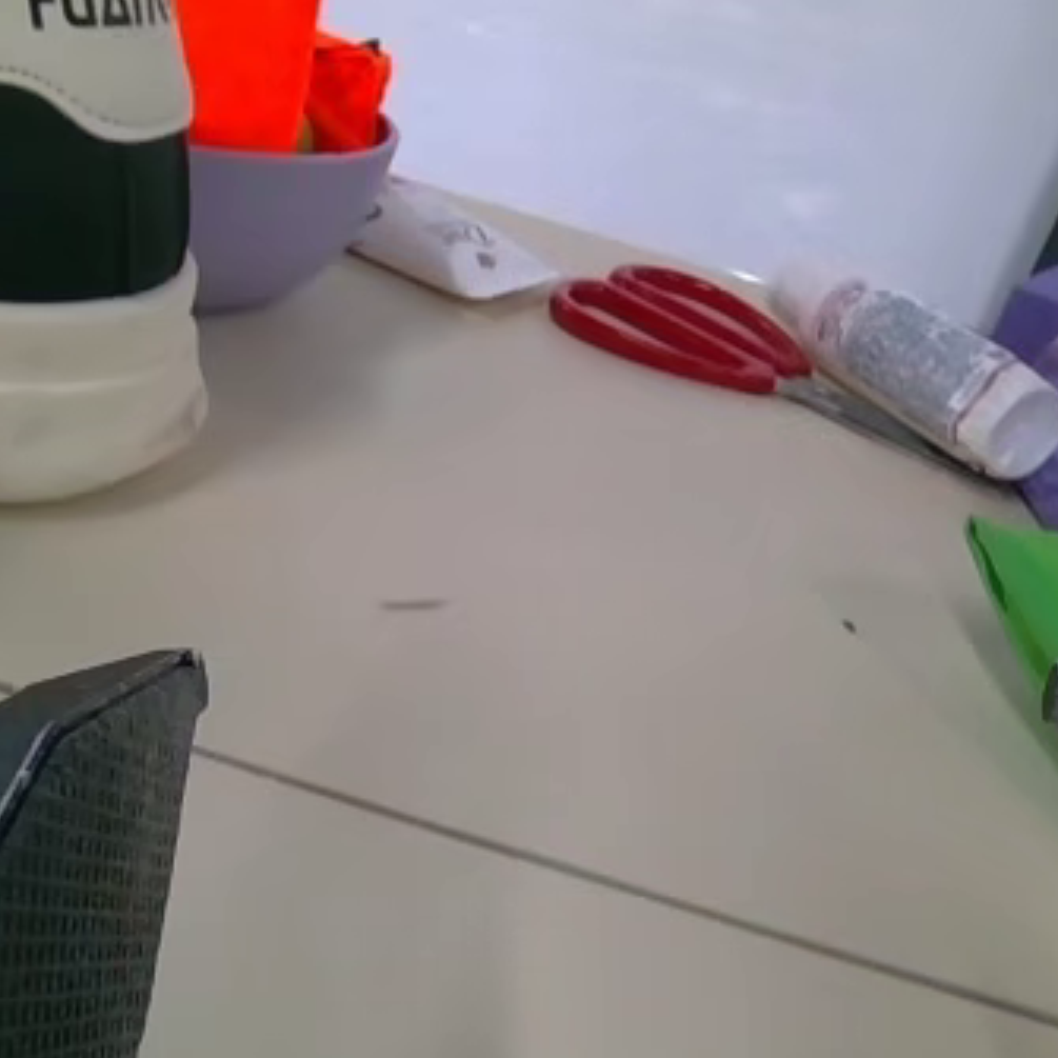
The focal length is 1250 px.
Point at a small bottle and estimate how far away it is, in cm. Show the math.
Position in the image: (914, 361)
Edge pixels: (888, 413), (947, 316)
Span in pixels = √((947 - 888)² + (413 - 316)²) = 114 px
Actual span ≈ 4.1 cm
Depth = focal length × actual span / span in pixels = 1250 × 4.1 / 114 = 45.0 cm
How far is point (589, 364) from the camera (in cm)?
45.5
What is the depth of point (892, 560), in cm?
37.2
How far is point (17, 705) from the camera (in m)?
0.079
